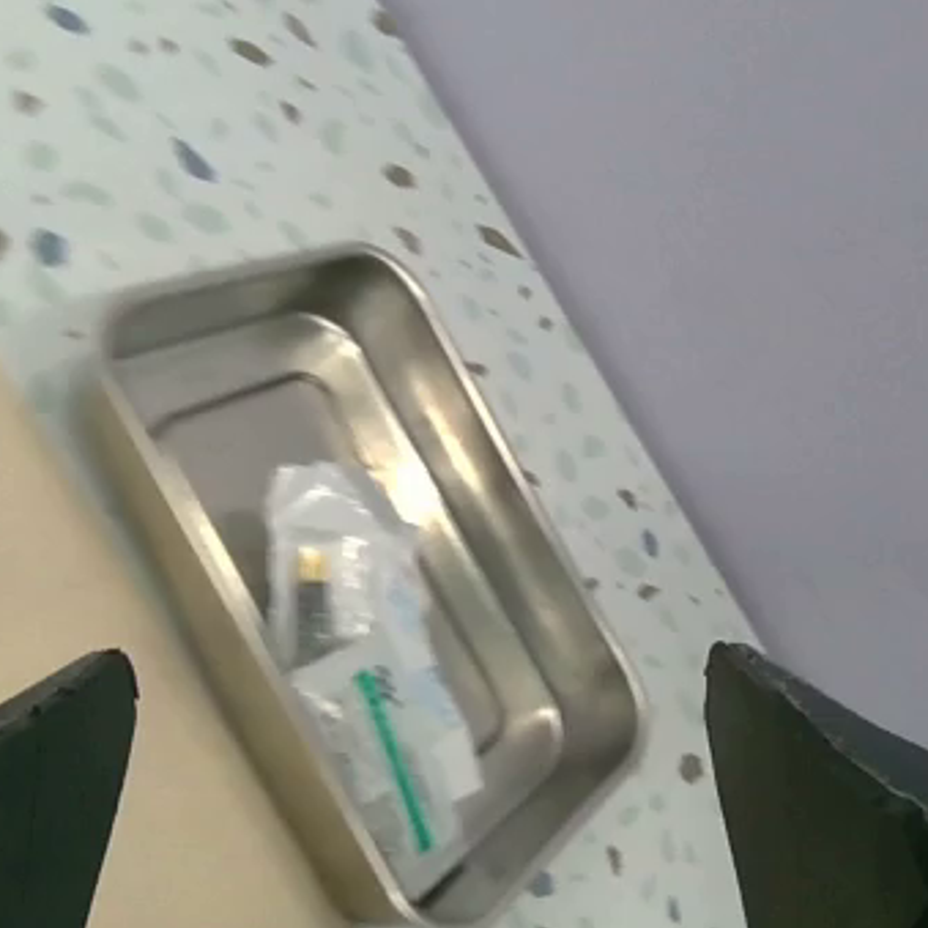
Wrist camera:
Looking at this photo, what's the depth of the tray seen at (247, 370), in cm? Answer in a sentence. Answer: The tray seen at (247, 370) is at a depth of 42 cm.
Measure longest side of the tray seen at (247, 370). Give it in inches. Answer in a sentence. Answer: In real life, the tray seen at (247, 370) is about 9 in long.
